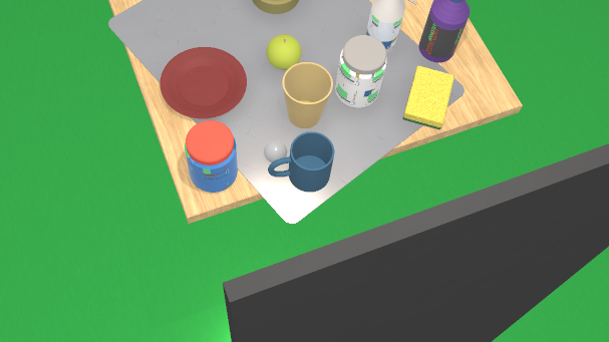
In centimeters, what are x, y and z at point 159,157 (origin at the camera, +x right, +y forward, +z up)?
(-42.9, 208.1, 3.8)

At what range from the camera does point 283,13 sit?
4.404 feet

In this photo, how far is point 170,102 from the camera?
1221 mm

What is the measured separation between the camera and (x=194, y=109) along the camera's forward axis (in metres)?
1.221

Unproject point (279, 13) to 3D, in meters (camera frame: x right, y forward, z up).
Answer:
(-0.047, 1.335, 0.297)

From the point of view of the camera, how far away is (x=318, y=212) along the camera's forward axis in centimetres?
203.0

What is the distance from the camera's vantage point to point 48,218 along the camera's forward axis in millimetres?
1975

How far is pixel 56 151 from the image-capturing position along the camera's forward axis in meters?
2.071

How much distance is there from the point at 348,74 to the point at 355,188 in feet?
3.033

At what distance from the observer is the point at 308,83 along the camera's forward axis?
1214 mm

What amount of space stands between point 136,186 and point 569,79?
141.3cm

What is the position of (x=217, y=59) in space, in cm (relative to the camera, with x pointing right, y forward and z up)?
(-15.7, 127.3, 20.0)

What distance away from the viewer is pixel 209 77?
126.2 cm

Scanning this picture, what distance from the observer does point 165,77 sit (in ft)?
4.083

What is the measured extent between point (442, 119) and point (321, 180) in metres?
0.250
